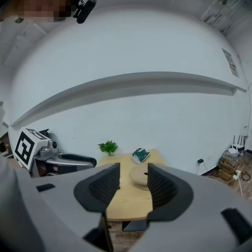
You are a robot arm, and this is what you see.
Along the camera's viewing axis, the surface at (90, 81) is 62.3 cm out.
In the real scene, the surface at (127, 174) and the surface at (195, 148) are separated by 93.5 cm, point to point.
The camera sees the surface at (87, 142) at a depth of 85.4 cm.
